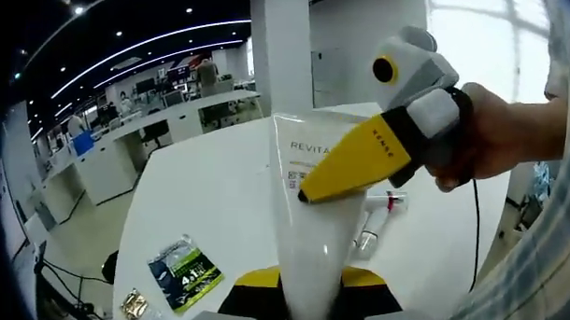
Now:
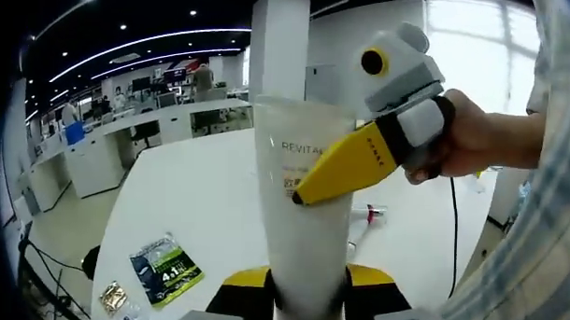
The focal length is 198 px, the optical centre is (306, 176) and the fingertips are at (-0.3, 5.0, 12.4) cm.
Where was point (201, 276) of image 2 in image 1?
[221, 277]
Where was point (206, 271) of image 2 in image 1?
[225, 271]
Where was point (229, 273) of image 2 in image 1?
[241, 274]
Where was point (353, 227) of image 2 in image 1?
[374, 216]
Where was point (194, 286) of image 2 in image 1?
[215, 288]
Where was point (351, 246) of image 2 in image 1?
[373, 237]
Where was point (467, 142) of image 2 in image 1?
[489, 134]
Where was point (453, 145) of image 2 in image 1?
[478, 141]
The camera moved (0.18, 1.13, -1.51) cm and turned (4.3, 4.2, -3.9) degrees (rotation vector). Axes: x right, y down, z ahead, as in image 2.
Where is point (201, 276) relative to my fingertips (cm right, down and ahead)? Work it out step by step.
Same point in image 1: (221, 277)
Lens distortion: too large to triangulate
Depth ≈ 26.8 cm
Right of the camera ≈ -17.7 cm
Down from the camera ≈ 16.9 cm
From the fingertips = (right, down, depth) − fingertips = (-17.7, 16.9, 26.8) − (-0.3, 5.0, 12.4) = (-17.4, 11.9, 14.4) cm
Between the fingers? no
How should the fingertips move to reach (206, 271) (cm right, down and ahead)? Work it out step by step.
Same point in image 1: (225, 271)
Lens distortion: too large to triangulate
Depth ≈ 28.1 cm
Right of the camera ≈ -17.1 cm
Down from the camera ≈ 16.3 cm
From the fingertips = (right, down, depth) − fingertips = (-17.1, 16.3, 28.1) − (-0.3, 5.0, 12.4) = (-16.8, 11.3, 15.7) cm
Between the fingers? no
